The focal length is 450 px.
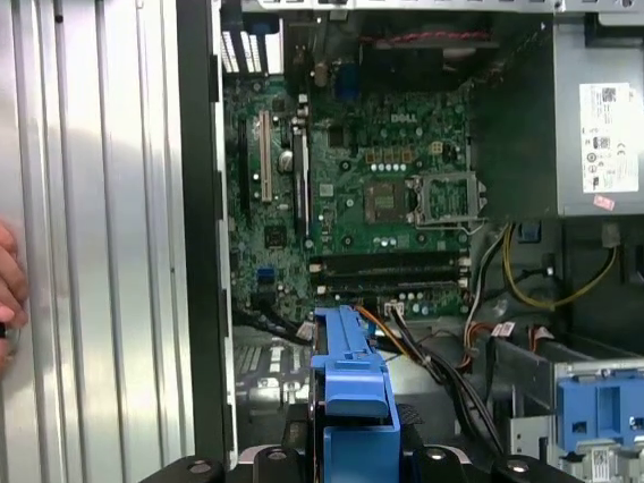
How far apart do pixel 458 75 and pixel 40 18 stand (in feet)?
1.347

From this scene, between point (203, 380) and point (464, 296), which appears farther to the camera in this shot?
point (464, 296)

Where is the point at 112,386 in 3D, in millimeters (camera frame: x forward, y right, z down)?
(451, -213, 147)

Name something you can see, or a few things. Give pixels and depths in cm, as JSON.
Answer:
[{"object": "drive cage", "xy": [617, 412], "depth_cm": 31.2}]

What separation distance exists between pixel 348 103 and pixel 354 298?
194 millimetres

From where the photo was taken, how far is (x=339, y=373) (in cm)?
13.6

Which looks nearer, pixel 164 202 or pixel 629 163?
pixel 629 163

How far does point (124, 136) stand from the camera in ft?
1.490

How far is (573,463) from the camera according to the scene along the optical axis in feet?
1.029

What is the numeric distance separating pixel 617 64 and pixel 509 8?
0.093 meters

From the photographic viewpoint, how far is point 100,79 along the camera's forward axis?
0.453 metres

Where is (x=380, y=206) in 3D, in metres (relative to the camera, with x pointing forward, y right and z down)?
(0.453, 0.058, -0.034)

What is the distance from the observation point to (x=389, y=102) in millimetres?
457

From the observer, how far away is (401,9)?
0.977ft

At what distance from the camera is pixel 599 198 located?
0.323 meters

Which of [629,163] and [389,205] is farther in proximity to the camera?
[389,205]

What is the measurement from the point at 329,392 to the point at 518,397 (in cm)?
29.6

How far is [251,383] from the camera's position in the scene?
31.7 centimetres
